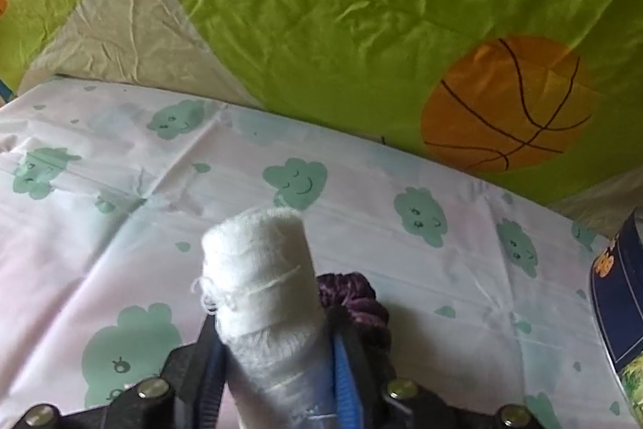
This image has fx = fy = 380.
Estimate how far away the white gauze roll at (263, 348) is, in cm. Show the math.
Actual size: about 2.7 cm
Edges: (230, 356), (324, 334)
Size in pixels = sqrt((324 - 230)^2 + (356 - 334)^2) = 97 px
Depth = focal length * actual size / size in pixels = 380 * 2.7 / 97 = 10.6 cm
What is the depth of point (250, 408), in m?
0.096
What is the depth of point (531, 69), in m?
0.222
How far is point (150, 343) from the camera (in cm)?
15.8
